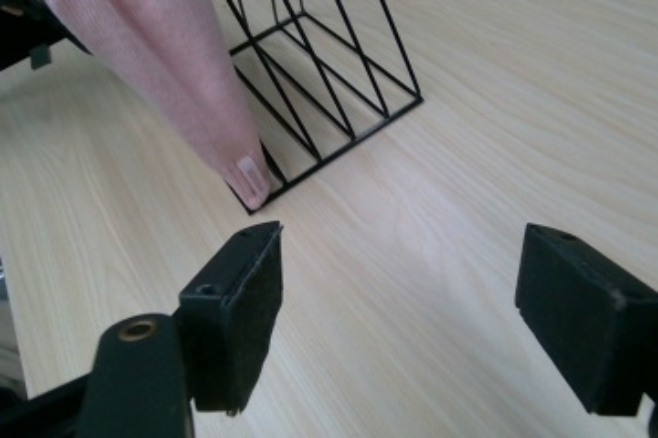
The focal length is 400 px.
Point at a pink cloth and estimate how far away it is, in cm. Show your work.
Pixel: (152, 39)
Opposite edges: (154, 103), (221, 35)
Apparent span = √((221 - 154)² + (103 - 35)²) = 95 px
True span ≈ 5.2 cm
Distance = focal length × true span / apparent span = 400 × 5.2 / 95 = 21.9 cm
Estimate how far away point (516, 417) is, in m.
0.192
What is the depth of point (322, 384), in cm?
21.6
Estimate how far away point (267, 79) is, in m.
0.363
